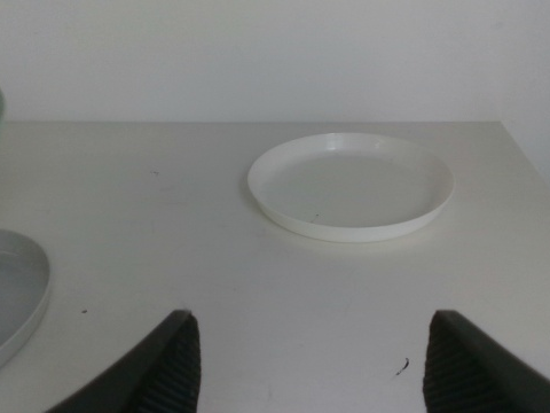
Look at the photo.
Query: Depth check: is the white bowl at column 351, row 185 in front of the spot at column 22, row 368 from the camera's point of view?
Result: no
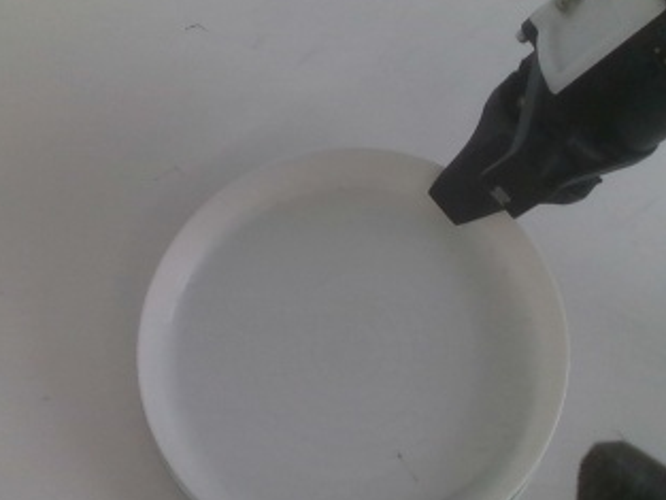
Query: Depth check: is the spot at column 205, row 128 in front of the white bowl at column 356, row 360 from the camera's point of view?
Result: no
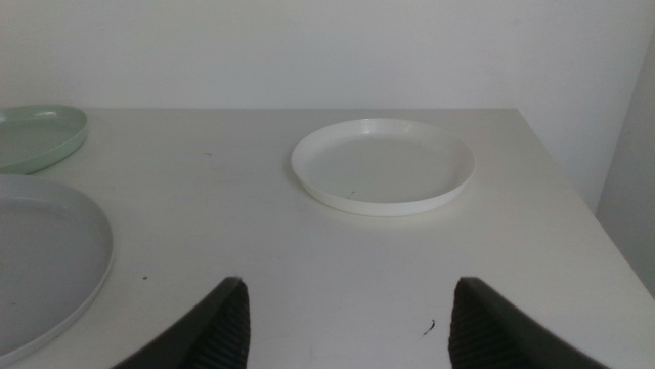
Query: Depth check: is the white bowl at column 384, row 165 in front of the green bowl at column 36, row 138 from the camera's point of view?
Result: yes
